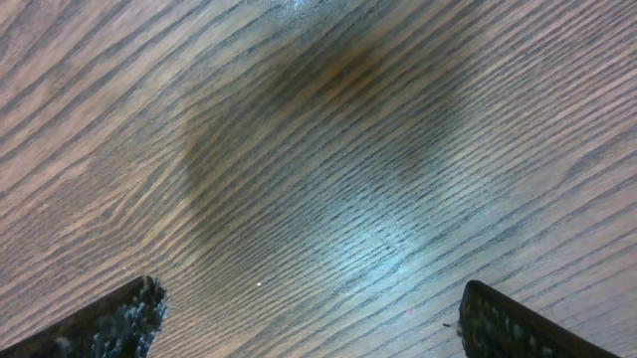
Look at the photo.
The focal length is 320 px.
Operator: Find the distance between the spot at 356,249 and the spot at 120,100. Use mm. Number only.
Robot: 111
Operator: Is the separation between the spot at 212,158 and the camera under 83 mm? (yes/no)
Robot: no
Operator: Find the depth of the spot at 120,100. Use mm. Number only.
Robot: 119
